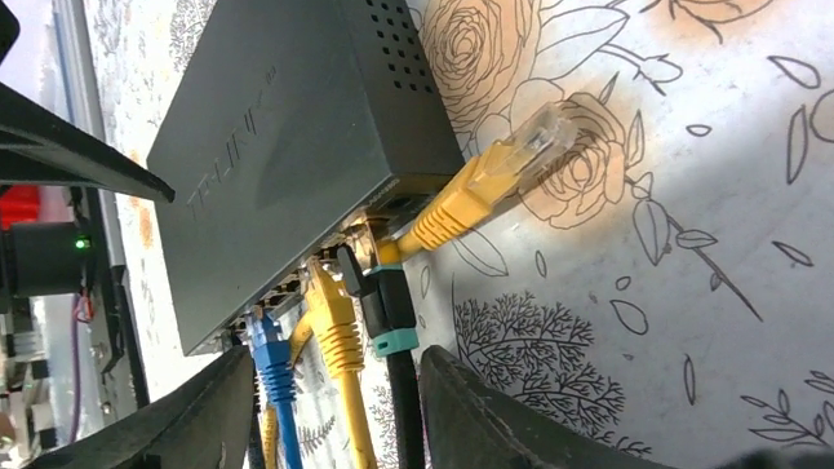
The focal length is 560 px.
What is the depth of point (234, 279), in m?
0.194
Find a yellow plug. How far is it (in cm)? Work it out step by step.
Position in the image: (501, 171)
Endpoints: (467, 163), (497, 205)
Size in the image = sqrt((497 - 467)**2 + (205 - 163)**2) = 52 px
Actual size ~ 1.1 cm
Distance = focal length * actual size / size in the image = 560 * 1.1 / 52 = 11.8 cm
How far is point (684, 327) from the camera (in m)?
0.099
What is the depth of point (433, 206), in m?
0.130
